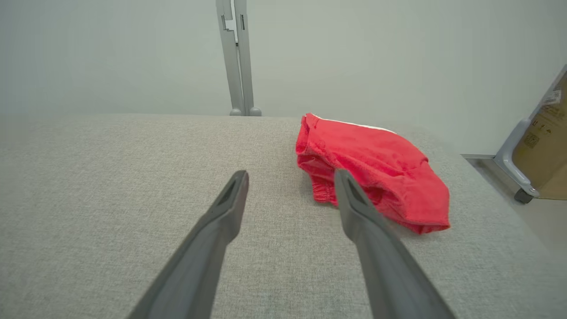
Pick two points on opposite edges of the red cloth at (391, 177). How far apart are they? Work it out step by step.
Real size ≈ 14.8 cm
Endpoints: (296, 147), (449, 196)
Apparent size = √((449 - 296)² + (196 - 147)²) = 161 px
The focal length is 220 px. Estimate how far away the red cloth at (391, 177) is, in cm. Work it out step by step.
Depth = focal length × real size / apparent size = 220 × 14.8 / 161 = 20.2 cm
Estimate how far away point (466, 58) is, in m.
0.584
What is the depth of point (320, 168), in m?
0.208
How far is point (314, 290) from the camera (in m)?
0.165
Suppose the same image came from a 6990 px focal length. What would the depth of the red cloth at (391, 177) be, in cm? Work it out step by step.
Depth = focal length × real size / apparent size = 6990 × 14.8 / 161 = 642.6 cm
